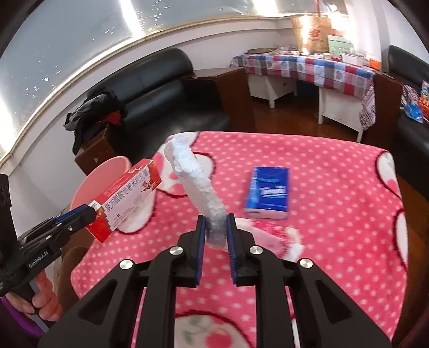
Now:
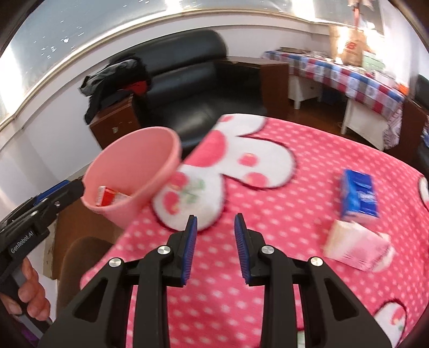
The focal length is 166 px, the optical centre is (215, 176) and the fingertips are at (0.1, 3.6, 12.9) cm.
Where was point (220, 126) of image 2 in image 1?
[161, 148]
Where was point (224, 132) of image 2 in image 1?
[162, 153]
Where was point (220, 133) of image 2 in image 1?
[160, 154]
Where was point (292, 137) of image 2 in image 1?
[217, 146]
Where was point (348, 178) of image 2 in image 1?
[254, 176]
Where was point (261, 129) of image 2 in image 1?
[193, 144]
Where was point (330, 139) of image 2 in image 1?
[253, 139]
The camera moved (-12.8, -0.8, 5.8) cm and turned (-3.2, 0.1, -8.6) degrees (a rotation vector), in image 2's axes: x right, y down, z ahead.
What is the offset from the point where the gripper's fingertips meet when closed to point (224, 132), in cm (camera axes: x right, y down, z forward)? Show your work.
Match in image 1: (162, 153)
Lens distortion: small
Corrected for the turn = (162, 153) rotated by (3.2, -0.1, 8.6) degrees = (166, 136)
Disparity in x = 166 - 224 = -58 px
Pixels from centre = 166 - 215 = -49 px
Depth = (focal length * move right - pixels from centre * move ahead) / disparity = (166 * (-12.8) - (-49) * 5.8) / (-58) = (-2124.8 - (-284.2)) / (-58) = -1840.6 / (-58) = 31.7 cm
Right of the camera ≈ 1.7 cm
Down from the camera ≈ -8.8 cm
From the fingertips = (right, down, depth) - fingertips = (1.7, -8.8, 31.7) - (0.1, 3.6, 12.9) = (1.6, -12.4, 18.8) cm
Between the fingers? no
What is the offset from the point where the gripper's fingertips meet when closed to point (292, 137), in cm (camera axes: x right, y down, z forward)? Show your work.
Match in image 1: (217, 146)
Lens distortion: too large to triangulate
Depth ≈ 27.7 cm
Right of the camera ≈ 14.4 cm
Down from the camera ≈ -7.2 cm
From the fingertips = (right, down, depth) - fingertips = (14.4, -7.2, 27.7) - (0.1, 3.6, 12.9) = (14.3, -10.8, 14.8) cm
Between the fingers? no
